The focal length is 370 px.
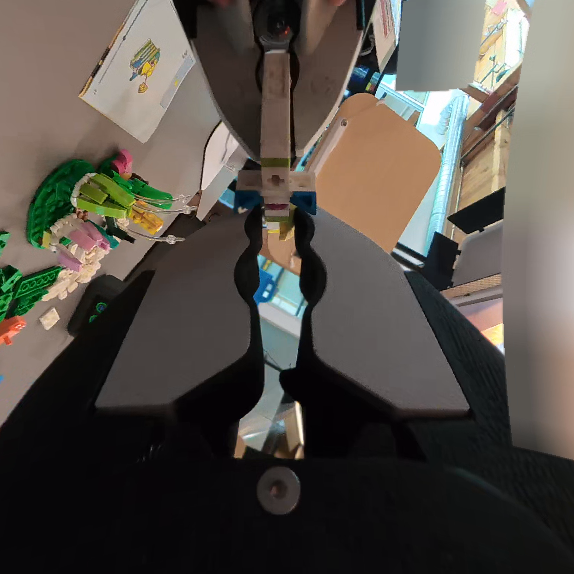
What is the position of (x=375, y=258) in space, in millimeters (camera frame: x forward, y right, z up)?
(100, 24, 9)

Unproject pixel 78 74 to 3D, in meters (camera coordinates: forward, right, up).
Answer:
(0.211, -0.129, 0.133)

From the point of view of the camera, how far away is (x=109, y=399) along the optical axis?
0.069 metres

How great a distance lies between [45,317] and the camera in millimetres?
368

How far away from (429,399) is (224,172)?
764 millimetres

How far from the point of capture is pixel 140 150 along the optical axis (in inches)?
13.75

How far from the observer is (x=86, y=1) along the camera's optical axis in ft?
0.598

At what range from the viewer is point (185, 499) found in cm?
5.4

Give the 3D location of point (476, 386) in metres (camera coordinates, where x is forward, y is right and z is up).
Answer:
(0.072, 0.034, -0.017)

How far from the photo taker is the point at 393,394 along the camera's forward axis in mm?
70

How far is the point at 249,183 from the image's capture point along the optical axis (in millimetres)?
115

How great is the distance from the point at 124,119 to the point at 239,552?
32.0 centimetres

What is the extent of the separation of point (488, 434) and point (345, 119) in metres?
0.620

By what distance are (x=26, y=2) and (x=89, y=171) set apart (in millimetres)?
136

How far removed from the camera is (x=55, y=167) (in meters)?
0.247

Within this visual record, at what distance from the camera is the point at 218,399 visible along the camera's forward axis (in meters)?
0.072
